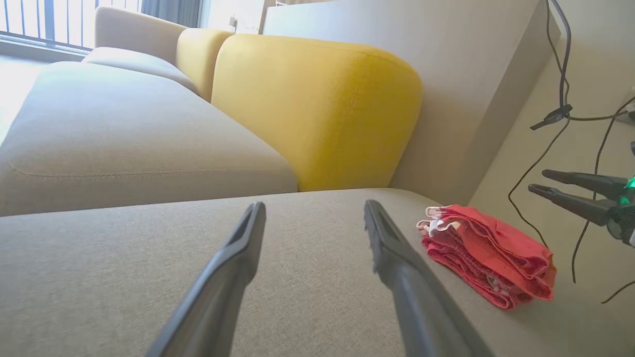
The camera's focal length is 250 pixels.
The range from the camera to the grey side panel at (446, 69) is 67.5 cm.
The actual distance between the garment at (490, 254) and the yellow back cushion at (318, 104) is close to 48.8 cm.
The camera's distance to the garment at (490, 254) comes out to 30.5 cm.
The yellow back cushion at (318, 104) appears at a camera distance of 64.4 cm.
